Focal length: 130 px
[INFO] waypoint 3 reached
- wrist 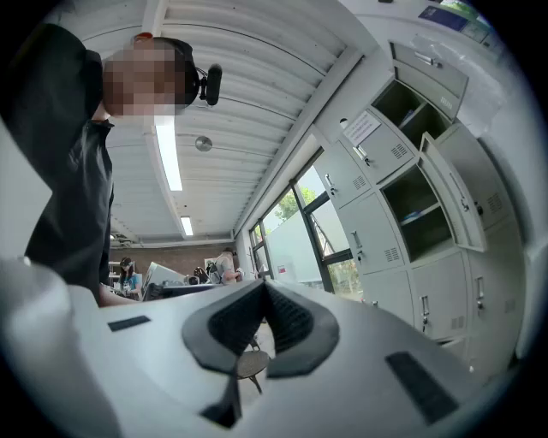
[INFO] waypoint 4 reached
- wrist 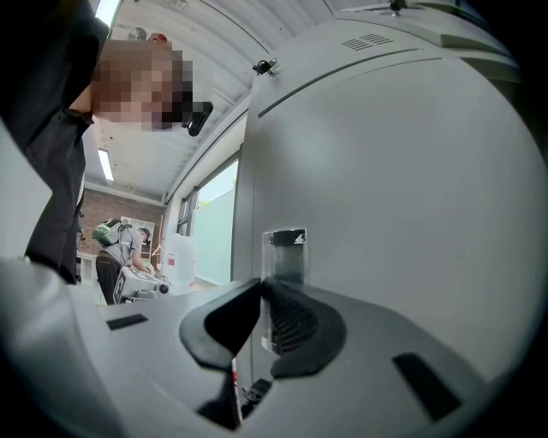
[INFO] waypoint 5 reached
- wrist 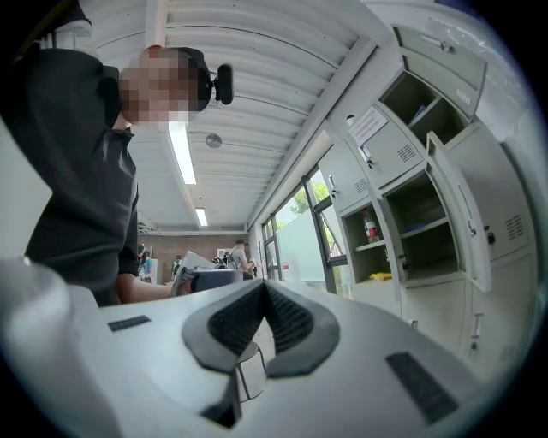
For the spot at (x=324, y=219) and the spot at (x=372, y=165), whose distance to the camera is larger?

the spot at (x=324, y=219)

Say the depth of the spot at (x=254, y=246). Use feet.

15.3 ft

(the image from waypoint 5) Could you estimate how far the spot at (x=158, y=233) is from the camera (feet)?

13.0 ft

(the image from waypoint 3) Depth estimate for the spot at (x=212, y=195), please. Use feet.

9.1 ft

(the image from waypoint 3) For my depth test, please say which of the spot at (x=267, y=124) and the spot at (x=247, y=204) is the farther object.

the spot at (x=247, y=204)

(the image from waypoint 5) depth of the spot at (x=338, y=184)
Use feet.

2.6 ft

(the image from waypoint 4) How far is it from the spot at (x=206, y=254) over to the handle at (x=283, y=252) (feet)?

7.1 ft

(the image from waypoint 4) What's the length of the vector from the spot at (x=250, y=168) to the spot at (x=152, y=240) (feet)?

15.0 ft

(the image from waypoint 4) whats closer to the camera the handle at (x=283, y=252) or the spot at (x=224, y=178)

the handle at (x=283, y=252)

